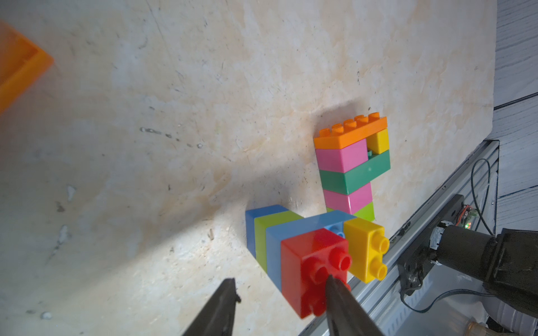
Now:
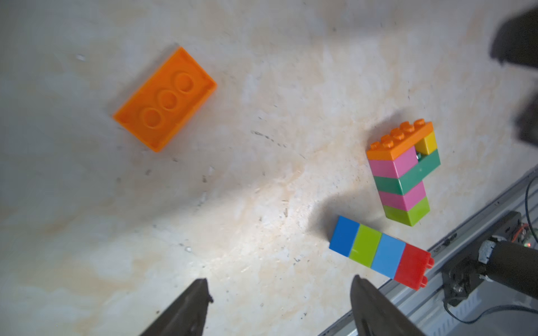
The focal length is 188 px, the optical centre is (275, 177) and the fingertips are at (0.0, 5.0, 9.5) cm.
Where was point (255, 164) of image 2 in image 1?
[152, 175]
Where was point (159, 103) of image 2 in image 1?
out of view
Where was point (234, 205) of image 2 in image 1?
[124, 237]
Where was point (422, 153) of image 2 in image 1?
[374, 151]
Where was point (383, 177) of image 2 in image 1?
[329, 171]
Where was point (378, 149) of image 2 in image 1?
[326, 136]
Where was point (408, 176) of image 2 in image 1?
[356, 173]
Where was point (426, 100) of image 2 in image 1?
[376, 84]
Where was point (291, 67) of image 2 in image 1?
[196, 33]
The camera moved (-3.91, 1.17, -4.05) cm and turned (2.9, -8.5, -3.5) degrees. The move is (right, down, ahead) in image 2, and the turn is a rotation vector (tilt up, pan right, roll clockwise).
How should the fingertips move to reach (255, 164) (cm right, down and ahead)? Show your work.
In image 1: (152, 175)
Lens distortion: small
Corrected for the turn = (152, 175) rotated by (-2.9, 8.5, 3.5) degrees = (189, 178)
Shift in x = 189 - 255 = -66 px
Pixels from centre = 189 - 275 = -86 px
Depth = (focal length × move right - pixels from centre × move ahead) / shift = (188 × (-3.91) - (-86) × (-4.05)) / (-66) = (-735.08 - 348.3) / (-66) = -1083.38 / (-66) = 16.4 cm
Right of the camera = (x - centre x) × depth / focal length = (255 - 275) × 16.4 / 188 = -1.7 cm
Down from the camera = (y - centre y) × depth / focal length = (164 - 177) × 16.4 / 188 = -1.1 cm
From the fingertips = (right, down, depth) - fingertips = (-1.7, -1.1, 16.4) - (0.0, 5.0, 9.5) = (-1.7, -6.1, 6.9) cm
Between the fingers? no
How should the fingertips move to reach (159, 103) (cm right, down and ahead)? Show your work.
In image 1: out of view, so can't triangulate
Estimated depth ≈ 12.5 cm
Right of the camera ≈ -7.7 cm
Down from the camera ≈ -4.7 cm
From the fingertips = (right, down, depth) - fingertips = (-7.7, -4.7, 12.5) - (0.0, 5.0, 9.5) = (-7.7, -9.7, 3.0) cm
Between the fingers? no
